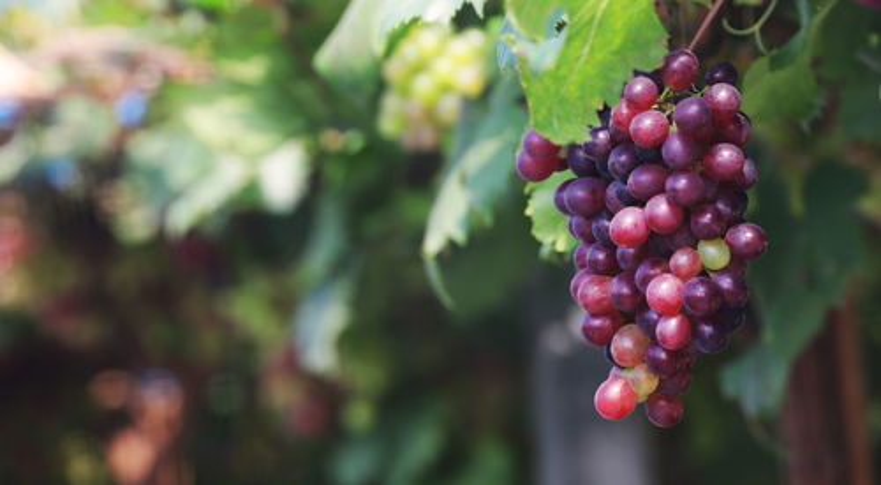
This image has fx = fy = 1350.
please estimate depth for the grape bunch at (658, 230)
I'd estimate 0.634 metres.
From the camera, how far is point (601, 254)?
I'd say 0.663 metres.
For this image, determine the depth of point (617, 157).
0.651 metres.
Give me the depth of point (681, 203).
Looks like 0.630 metres.
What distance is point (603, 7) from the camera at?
The camera is 0.653 metres from point (603, 7).
